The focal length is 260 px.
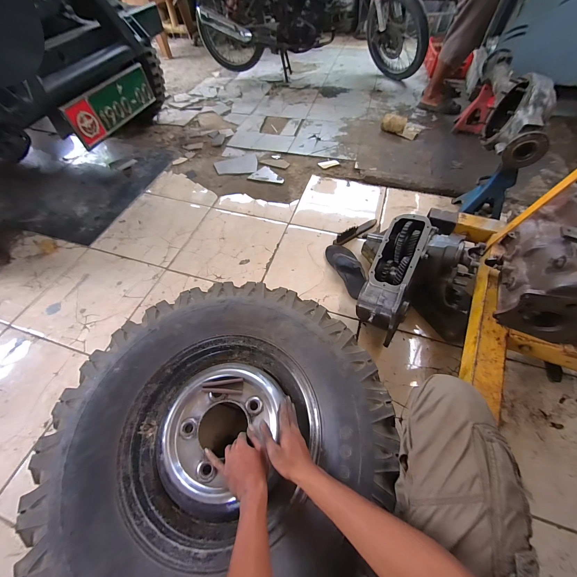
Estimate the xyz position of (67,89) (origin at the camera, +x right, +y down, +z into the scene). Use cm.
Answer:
(-71.5, -64.5, 82.7)

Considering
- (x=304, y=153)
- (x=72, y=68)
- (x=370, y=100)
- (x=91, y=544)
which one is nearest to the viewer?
(x=91, y=544)

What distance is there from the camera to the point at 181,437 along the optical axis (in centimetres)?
57.3

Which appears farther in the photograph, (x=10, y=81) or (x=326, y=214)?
(x=326, y=214)

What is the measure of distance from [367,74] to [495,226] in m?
1.73

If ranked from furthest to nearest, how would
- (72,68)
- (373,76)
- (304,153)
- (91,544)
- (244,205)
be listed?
(373,76), (304,153), (244,205), (72,68), (91,544)

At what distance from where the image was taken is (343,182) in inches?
51.89

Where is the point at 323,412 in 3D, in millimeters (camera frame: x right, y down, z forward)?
(79, 278, 575)

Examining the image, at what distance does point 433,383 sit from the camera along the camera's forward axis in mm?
505

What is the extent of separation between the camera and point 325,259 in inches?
41.19

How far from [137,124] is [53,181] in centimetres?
62.6

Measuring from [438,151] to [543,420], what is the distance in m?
1.33

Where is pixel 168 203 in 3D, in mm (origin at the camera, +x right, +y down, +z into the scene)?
(-575, -407, 1225)

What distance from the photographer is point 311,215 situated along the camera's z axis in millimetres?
1201

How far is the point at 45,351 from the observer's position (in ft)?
2.77

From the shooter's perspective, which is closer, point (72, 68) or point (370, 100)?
point (72, 68)

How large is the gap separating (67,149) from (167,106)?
26.57 inches

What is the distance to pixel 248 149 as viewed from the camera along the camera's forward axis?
4.931 feet

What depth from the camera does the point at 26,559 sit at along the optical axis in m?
0.43

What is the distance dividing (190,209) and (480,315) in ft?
3.97

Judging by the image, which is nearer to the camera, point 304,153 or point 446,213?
point 446,213

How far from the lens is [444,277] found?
0.81 metres

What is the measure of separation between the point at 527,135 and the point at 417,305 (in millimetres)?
676
